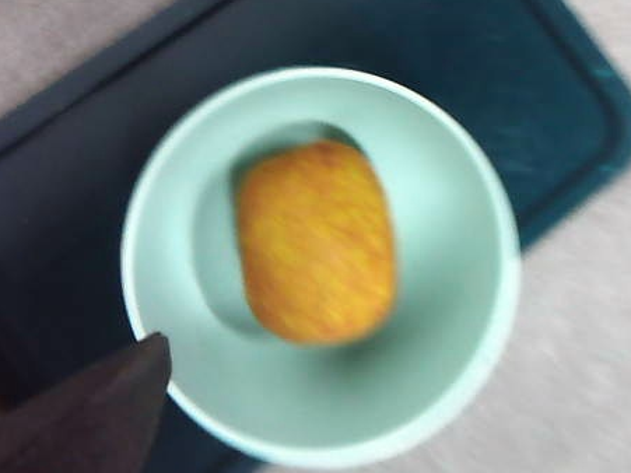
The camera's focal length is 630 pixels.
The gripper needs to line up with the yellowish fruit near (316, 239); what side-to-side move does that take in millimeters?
left 31 millimeters
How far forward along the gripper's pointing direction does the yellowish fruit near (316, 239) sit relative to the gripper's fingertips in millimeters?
85 millimeters
